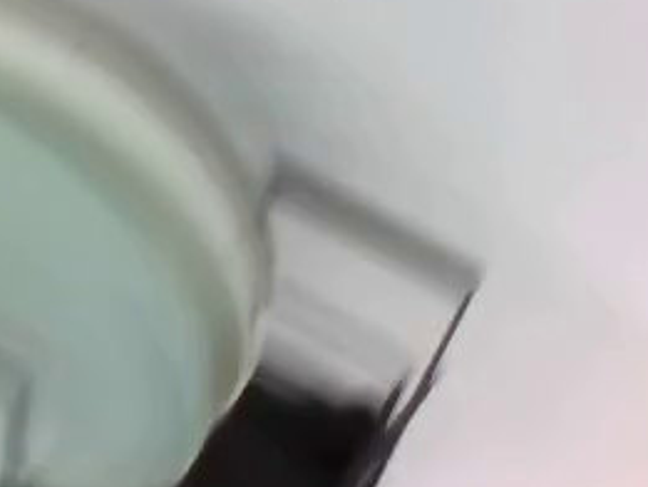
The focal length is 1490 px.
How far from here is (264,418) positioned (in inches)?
20.67

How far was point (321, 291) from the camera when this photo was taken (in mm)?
541

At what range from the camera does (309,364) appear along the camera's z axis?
53.8cm

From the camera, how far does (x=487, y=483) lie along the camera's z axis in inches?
22.98

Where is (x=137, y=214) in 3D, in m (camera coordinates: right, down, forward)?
(-0.048, -0.007, 0.387)

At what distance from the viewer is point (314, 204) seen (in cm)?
52.4

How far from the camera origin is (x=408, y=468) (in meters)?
0.575

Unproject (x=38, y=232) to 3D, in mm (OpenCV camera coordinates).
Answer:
(-78, -3, 403)

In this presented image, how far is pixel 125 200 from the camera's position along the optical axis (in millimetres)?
385

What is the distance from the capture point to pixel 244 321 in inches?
16.25

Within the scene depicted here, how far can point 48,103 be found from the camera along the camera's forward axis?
0.378 m
